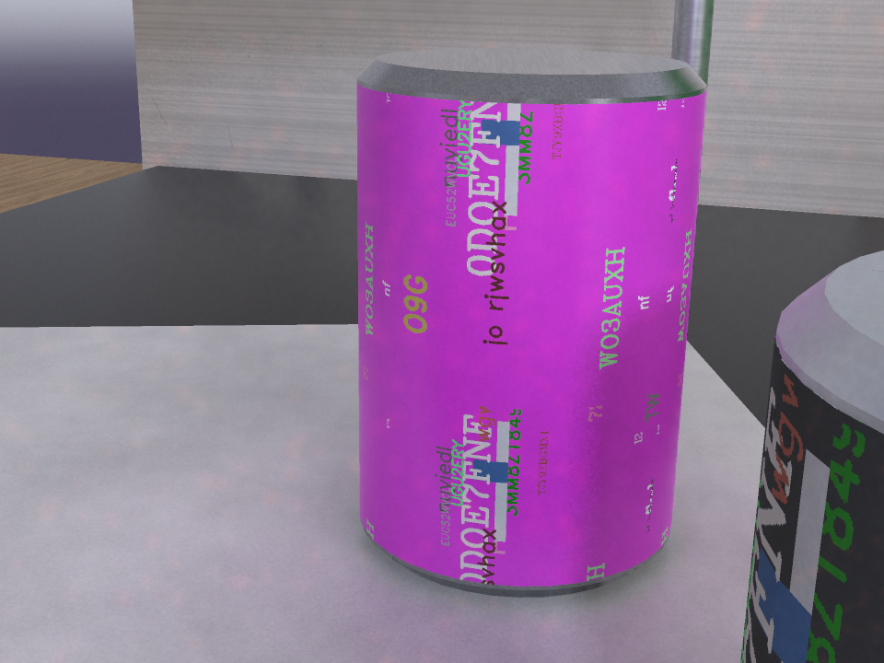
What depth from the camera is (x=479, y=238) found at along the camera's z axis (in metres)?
0.23

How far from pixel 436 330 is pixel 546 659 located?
68mm

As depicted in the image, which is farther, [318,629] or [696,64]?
[696,64]

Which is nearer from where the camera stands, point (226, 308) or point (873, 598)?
point (873, 598)

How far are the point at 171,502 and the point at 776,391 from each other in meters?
0.21

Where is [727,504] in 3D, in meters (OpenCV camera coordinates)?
(0.072, 0.044, 0.298)

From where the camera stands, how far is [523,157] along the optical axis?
0.722ft

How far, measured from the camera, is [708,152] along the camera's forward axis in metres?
0.70

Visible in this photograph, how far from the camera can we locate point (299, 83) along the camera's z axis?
76.8cm

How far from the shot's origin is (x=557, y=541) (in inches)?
9.64

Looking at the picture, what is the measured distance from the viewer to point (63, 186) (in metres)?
4.38

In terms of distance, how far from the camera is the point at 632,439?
0.24 metres

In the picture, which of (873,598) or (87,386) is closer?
(873,598)

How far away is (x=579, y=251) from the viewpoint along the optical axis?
0.23 m

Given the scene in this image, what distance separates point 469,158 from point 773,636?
0.427 feet

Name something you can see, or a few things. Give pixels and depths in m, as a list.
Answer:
- can (523, 310): 0.229 m

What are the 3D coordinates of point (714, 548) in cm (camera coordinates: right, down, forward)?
(6.4, 5.1, 27.5)
